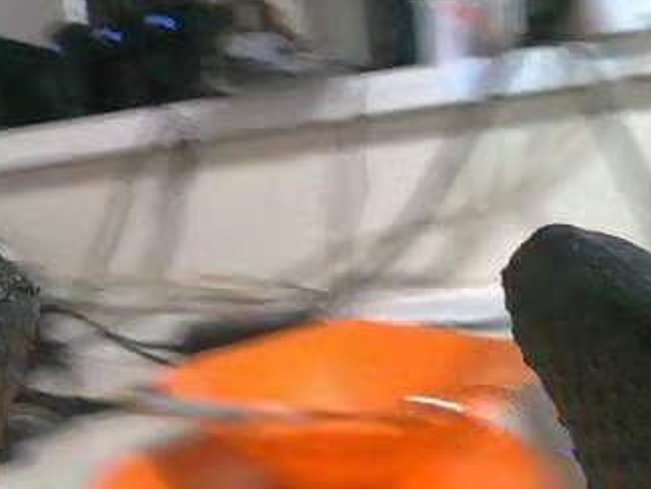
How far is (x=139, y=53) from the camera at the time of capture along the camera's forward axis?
81.2 centimetres

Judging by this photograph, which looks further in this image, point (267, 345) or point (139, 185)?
point (139, 185)

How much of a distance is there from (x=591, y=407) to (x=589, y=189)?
0.695m

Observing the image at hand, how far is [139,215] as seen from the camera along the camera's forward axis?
2.618 ft

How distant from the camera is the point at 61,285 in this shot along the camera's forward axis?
80.0cm

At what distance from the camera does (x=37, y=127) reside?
2.542 feet

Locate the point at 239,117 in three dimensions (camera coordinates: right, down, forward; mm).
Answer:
(-81, -118, 749)

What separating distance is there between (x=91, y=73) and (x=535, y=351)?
79.9 centimetres

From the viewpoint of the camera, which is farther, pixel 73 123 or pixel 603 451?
pixel 73 123

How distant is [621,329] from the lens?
85mm

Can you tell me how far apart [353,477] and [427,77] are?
1.350 feet

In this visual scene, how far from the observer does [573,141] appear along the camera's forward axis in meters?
0.748

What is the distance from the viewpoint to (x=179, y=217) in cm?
79.1

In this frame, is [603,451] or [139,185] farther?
[139,185]

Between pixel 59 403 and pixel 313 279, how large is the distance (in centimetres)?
26.5

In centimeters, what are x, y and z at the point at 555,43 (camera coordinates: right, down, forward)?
(19.2, -17.1, 71.5)

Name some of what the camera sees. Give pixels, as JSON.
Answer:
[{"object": "metal utensil", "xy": [213, 411]}]

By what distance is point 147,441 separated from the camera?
547mm
